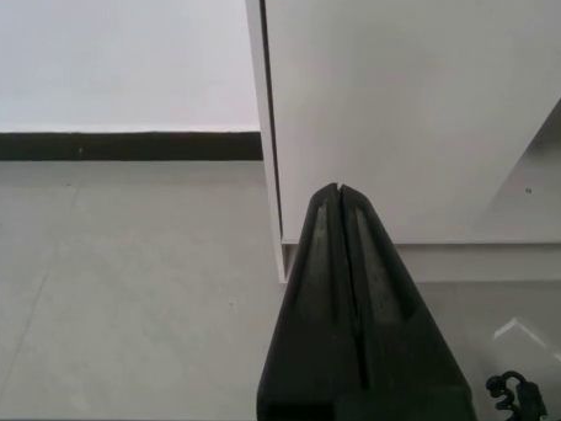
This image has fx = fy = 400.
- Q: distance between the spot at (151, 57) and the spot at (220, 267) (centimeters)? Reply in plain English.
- As the crow flies, the spot at (151, 57) to the spot at (220, 267) is 32.3 centimeters.
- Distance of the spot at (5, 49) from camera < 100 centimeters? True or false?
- True.
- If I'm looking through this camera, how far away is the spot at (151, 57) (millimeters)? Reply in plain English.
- From where the picture was taken, the spot at (151, 57) is about 581 millimeters away.
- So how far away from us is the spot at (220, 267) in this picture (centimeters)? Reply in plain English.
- The distance from the camera to the spot at (220, 267) is 63.0 centimeters.
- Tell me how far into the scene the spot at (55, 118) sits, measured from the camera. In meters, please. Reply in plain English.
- The spot at (55, 118) sits 0.674 meters from the camera.
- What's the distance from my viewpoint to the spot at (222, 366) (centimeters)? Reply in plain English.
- The distance from the camera to the spot at (222, 366) is 55.0 centimeters.
